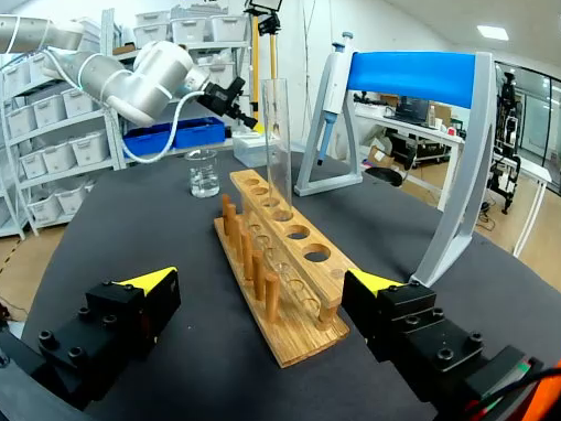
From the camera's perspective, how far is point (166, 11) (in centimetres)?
118.0

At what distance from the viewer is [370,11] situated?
226.2cm

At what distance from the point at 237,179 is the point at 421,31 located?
4927mm

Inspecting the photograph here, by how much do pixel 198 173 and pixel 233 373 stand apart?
350 millimetres

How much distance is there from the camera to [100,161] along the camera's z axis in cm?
141.8

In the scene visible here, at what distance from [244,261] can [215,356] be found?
104 mm

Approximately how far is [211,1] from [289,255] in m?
2.612

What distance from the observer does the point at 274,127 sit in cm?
17.4

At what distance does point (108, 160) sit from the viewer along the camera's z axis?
1.449m

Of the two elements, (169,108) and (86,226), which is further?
(169,108)

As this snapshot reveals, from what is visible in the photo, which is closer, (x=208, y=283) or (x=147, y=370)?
(x=147, y=370)

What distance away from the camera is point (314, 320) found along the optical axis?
19.6 centimetres

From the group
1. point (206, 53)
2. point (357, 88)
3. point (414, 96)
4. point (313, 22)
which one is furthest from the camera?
point (313, 22)

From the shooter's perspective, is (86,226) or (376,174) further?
(376,174)

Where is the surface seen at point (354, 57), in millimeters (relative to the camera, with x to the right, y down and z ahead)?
(125, -242, 303)

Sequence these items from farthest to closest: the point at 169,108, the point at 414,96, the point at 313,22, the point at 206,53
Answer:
the point at 313,22 → the point at 169,108 → the point at 206,53 → the point at 414,96

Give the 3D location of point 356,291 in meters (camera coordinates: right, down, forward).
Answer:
(0.034, 0.037, 0.097)

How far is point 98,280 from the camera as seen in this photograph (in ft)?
0.744

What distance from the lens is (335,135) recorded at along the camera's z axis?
2.766 m

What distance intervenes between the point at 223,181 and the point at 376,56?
402 mm

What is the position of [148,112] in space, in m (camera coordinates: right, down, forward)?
(-0.245, -0.178, 0.353)

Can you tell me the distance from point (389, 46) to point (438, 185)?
2236 millimetres

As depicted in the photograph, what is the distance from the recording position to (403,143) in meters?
2.842
